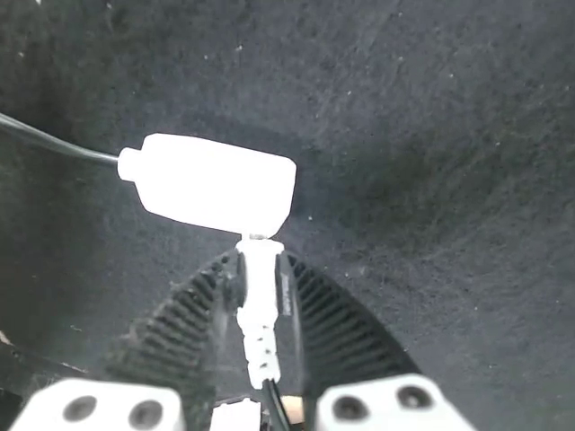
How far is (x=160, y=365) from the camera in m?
0.09

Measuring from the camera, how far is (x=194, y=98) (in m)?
0.13

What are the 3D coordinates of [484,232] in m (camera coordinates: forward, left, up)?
(0.154, -0.076, -0.008)

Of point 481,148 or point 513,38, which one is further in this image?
point 481,148

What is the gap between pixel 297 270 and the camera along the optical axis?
123 mm

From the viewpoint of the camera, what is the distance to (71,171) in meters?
0.15

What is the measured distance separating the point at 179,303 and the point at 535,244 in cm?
13.4

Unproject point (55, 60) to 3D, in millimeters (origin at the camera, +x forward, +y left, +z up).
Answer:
(128, 71, 47)

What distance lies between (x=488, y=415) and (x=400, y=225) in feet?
0.49

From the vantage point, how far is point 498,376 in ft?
0.68

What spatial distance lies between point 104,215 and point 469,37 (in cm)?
14.1

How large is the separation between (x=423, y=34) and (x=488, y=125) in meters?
0.04

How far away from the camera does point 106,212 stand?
16.1 cm

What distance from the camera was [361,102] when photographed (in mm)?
128

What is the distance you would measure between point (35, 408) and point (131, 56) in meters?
0.10

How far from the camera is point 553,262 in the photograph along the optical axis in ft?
0.53

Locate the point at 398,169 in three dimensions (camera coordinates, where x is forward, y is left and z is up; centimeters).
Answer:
(14.1, -4.0, 1.4)

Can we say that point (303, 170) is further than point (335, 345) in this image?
Yes

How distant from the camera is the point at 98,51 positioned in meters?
0.12

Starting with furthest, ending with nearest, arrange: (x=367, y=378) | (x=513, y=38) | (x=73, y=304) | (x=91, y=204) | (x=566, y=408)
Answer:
(x=566, y=408) → (x=73, y=304) → (x=91, y=204) → (x=513, y=38) → (x=367, y=378)

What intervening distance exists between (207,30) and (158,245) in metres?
0.09

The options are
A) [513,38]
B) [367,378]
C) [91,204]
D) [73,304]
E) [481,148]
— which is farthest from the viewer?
[73,304]

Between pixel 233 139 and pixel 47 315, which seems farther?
pixel 47 315
